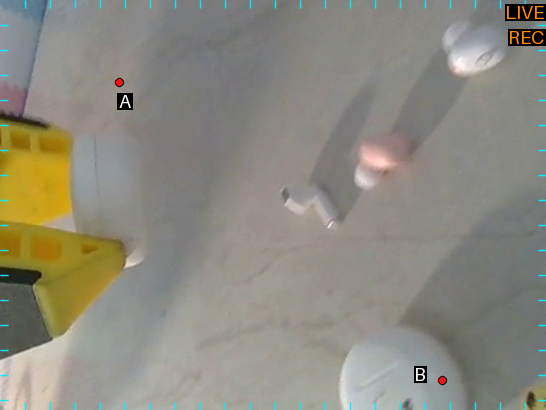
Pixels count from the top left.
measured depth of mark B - 20.0 centimeters.
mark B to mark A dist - 36.2 centimeters.
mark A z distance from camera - 46.3 centimeters.
